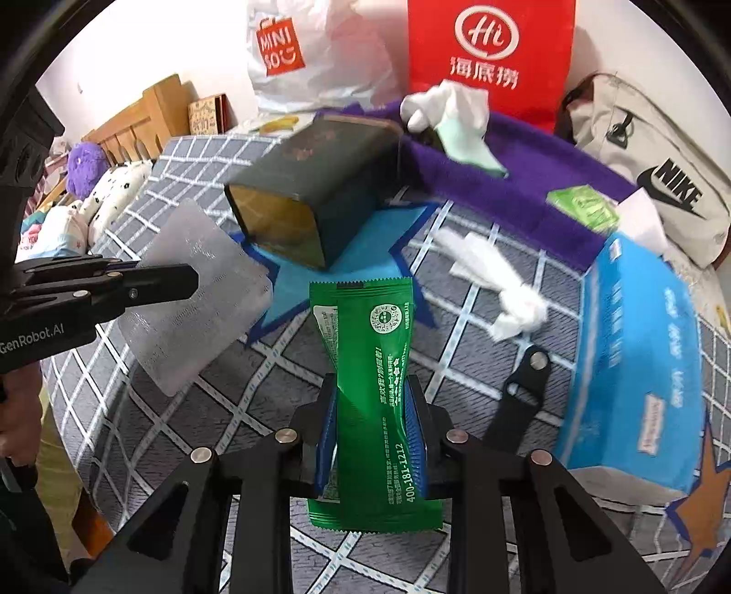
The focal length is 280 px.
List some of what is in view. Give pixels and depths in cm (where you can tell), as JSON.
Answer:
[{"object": "open dark tin", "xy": [315, 201], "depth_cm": 14.0}, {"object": "green packet", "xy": [373, 365], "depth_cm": 12.2}, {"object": "checked bedspread", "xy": [256, 365], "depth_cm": 14.8}, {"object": "blue tissue pack", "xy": [640, 357]}, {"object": "crumpled white tissue", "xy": [497, 283], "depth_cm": 16.2}]

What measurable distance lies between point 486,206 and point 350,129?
0.121 metres

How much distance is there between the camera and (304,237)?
0.164m

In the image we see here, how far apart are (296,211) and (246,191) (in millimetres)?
40

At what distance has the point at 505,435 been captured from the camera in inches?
4.89

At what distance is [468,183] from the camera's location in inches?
7.65

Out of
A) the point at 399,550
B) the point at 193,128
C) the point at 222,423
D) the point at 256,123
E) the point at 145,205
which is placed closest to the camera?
the point at 399,550

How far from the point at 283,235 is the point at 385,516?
16.7 cm

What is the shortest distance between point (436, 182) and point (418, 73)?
26.4cm

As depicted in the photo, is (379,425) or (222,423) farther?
(222,423)

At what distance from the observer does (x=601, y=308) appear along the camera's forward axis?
0.128 m

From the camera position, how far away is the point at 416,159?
0.204 meters

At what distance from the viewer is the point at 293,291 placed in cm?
17.8

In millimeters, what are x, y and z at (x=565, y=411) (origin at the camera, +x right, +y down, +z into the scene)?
(113, 59, 128)

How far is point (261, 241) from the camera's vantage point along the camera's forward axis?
196 millimetres

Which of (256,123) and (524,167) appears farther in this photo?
(256,123)

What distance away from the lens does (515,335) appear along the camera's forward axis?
0.158m

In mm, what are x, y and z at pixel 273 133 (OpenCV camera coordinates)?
(-140, -253, 325)
